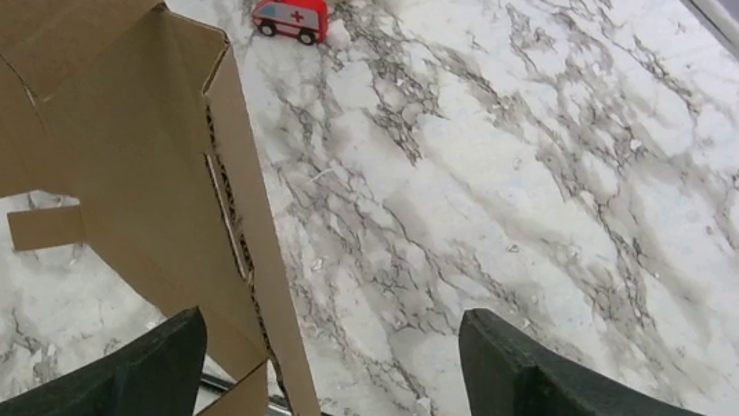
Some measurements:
<question>If I rotate the picture 270 degrees clockwise, is the gripper below or above the red toy ambulance?</question>
<answer>above</answer>
<question>Would a gripper nudging the box at column 57, row 69 straight to the image's vertical midline push it right or left?</question>
<answer>right</answer>
<question>If the photo were mistakenly rotated 180 degrees and then flipped left-to-right, which side of centre would the box at column 57, row 69 be on, right or left?</question>
<answer>left</answer>
